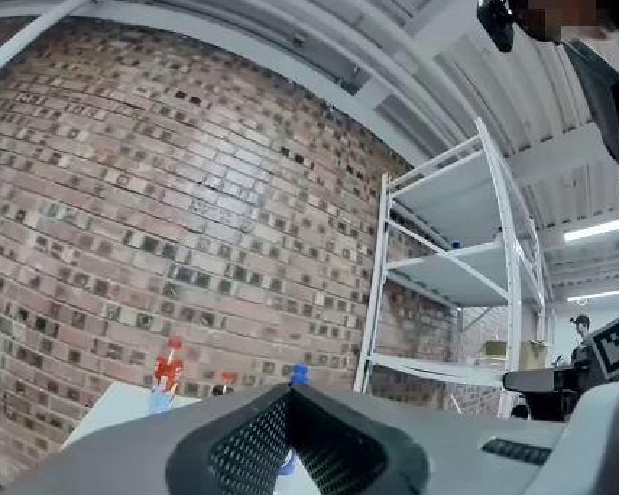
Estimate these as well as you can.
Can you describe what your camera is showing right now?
A gripper is in front of a white table with several bottles on it, with a brick wall and a tall white shelving unit behind.
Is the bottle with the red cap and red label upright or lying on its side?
Standing upright
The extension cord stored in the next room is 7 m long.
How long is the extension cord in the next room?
The extension cord is 7 m long.
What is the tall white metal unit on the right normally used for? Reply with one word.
Storage
What's the distance to the point near (295, 374) from the camera position (inches)?
22.3
